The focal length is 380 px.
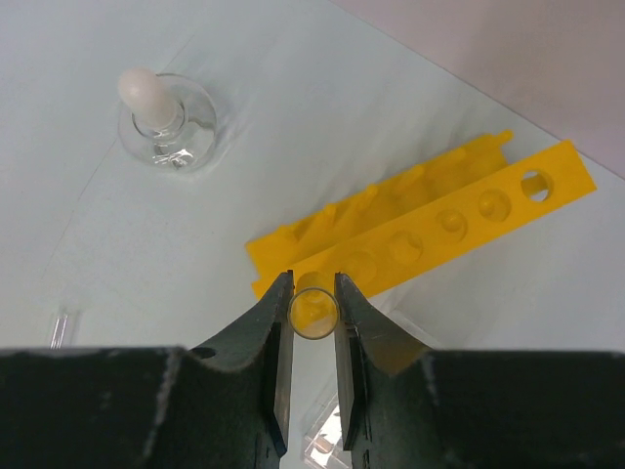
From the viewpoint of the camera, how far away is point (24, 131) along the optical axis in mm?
342

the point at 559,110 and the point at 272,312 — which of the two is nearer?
the point at 272,312

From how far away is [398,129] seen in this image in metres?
0.35

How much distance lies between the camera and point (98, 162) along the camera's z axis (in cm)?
33.9

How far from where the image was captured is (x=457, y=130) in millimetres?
346

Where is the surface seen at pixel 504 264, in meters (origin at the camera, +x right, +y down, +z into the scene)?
(0.164, 0.024, 0.333)

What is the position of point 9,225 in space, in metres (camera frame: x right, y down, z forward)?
(-0.271, -0.010, 0.332)

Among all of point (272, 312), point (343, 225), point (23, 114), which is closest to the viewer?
point (272, 312)

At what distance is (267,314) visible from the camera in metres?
0.10

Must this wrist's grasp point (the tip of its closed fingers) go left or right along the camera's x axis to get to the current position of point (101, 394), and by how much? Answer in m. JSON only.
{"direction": "left", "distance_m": 0.017}

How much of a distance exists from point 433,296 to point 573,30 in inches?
11.24

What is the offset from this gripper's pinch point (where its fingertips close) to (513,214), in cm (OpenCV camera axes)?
(12.7, -3.1, 9.4)

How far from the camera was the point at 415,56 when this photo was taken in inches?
13.93

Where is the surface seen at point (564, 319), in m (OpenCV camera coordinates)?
(0.215, 0.071, 0.327)

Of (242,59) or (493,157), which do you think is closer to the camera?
(493,157)

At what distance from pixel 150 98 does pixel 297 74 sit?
150mm

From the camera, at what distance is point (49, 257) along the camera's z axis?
330 millimetres

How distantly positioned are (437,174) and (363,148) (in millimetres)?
69

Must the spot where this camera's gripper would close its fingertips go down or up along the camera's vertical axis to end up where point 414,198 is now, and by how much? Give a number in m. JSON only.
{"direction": "up", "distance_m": 0.049}

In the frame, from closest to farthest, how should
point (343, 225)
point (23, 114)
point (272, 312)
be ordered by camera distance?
point (272, 312) < point (343, 225) < point (23, 114)

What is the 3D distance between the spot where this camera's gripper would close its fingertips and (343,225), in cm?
17.5

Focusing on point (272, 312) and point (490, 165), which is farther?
point (490, 165)

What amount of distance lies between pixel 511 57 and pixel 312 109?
0.631 ft

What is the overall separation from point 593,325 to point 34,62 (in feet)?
1.82

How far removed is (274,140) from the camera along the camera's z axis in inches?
13.53

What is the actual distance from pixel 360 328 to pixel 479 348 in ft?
0.91

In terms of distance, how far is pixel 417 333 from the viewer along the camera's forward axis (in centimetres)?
32.5
